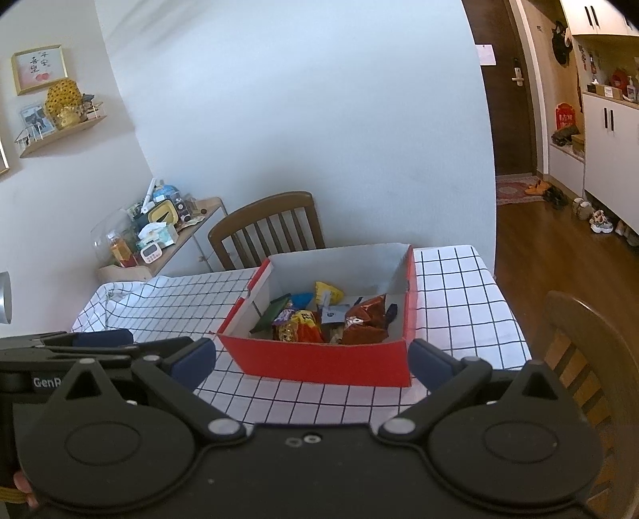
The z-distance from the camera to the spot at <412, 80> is 91.5cm.
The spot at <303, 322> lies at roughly 46.6cm from the camera.
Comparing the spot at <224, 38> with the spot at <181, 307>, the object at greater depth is the spot at <224, 38>.
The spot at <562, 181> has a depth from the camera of 186.7cm.
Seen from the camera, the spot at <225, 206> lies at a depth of 140.0cm.
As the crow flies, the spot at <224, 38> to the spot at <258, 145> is 52.3cm.
